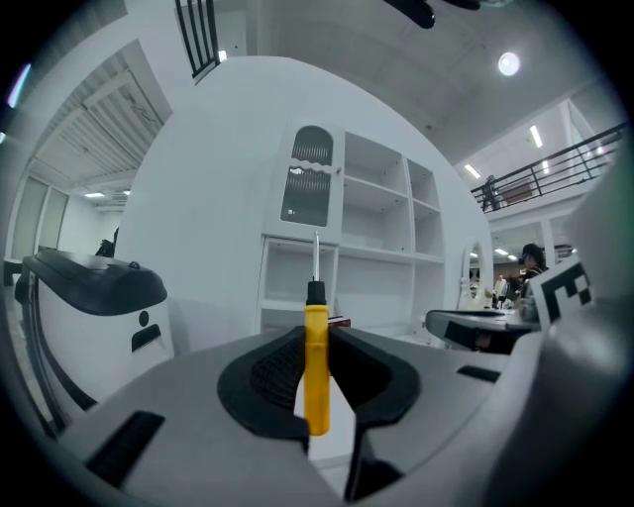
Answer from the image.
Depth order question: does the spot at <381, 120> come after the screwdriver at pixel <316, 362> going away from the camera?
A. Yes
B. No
A
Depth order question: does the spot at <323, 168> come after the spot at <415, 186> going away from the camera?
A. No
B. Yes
A
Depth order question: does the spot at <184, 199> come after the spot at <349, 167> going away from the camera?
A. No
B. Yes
A
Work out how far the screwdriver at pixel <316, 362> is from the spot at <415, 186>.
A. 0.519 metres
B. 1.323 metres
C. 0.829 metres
B
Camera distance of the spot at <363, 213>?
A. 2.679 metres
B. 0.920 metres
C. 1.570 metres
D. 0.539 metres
B
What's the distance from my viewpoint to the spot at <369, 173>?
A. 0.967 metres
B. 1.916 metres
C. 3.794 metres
A
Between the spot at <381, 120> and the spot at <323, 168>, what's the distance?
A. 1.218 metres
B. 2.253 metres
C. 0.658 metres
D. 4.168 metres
A
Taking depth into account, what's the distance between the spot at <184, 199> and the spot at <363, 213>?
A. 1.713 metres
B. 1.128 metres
B
